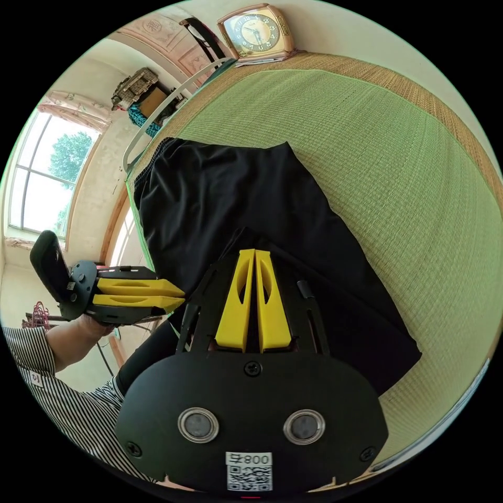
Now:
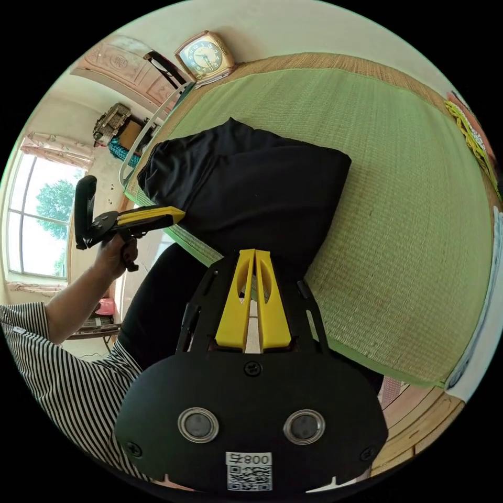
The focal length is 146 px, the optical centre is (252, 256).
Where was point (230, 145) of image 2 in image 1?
[278, 218]
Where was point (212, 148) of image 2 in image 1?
[243, 196]
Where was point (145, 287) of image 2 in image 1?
[141, 365]
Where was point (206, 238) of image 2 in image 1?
hidden
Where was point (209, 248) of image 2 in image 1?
hidden
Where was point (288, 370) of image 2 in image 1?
on the gripper
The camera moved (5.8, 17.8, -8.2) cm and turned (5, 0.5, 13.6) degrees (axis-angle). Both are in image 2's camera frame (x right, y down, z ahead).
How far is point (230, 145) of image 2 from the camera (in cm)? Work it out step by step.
In image 1: (278, 218)
Lens distortion: too large to triangulate
Depth ≈ 23.1 cm
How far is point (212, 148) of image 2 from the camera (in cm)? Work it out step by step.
In image 1: (243, 196)
Lens distortion: too large to triangulate
Depth ≈ 25.6 cm
